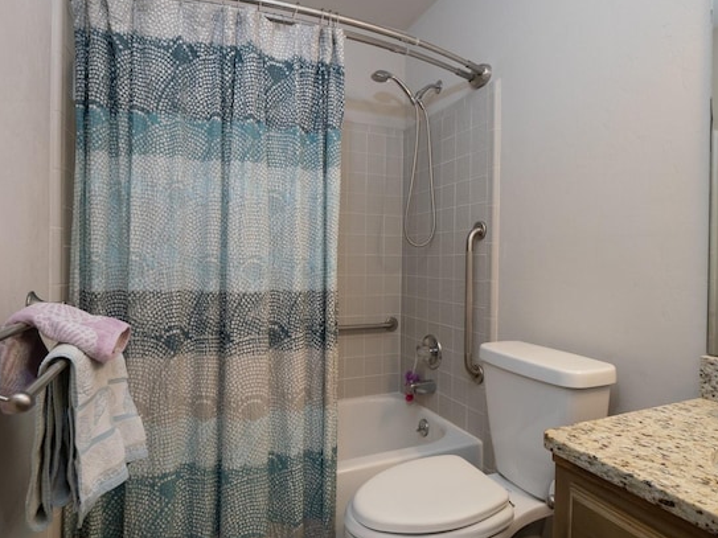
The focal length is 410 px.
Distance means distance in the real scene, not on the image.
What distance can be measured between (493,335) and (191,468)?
3.87ft

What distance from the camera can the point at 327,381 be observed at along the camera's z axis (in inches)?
55.8

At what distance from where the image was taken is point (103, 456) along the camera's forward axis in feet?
2.57

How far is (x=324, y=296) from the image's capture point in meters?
1.43

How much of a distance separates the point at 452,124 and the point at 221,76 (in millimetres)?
1068

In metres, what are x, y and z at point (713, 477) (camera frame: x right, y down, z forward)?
(0.52, 0.30, 0.58)

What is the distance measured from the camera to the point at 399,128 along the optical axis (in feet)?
7.79

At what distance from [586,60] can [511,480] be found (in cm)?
135

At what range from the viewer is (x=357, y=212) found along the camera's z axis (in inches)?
89.7

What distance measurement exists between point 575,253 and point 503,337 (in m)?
0.47

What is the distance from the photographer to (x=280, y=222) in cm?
138

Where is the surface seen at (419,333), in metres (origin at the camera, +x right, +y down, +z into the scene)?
(0.33, 0.35, 2.19)

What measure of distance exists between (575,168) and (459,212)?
0.61m

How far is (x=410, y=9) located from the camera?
6.88 ft

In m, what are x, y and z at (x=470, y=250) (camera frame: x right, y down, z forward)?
(0.47, -0.08, 1.70)

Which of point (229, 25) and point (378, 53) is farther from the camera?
point (378, 53)

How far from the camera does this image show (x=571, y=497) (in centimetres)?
70

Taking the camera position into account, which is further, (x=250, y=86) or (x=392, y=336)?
(x=392, y=336)

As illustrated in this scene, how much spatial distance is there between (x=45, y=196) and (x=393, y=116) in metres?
1.73

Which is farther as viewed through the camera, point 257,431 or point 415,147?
point 415,147

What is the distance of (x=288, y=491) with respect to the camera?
1.39m
